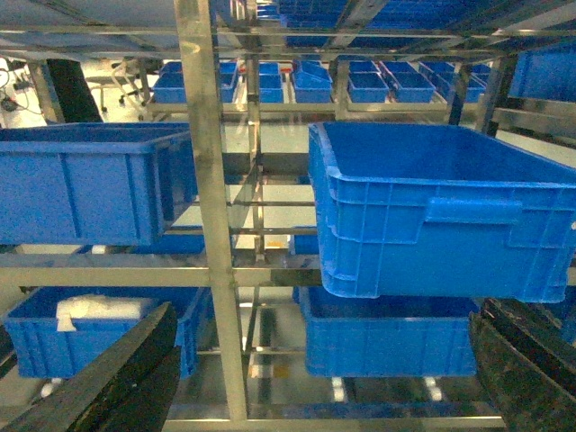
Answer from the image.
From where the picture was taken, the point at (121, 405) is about 0.073 meters away.
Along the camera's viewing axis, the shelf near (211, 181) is 0.495 meters out.
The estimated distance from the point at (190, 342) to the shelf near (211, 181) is 0.512 meters.
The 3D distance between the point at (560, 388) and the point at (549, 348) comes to 0.008 meters.
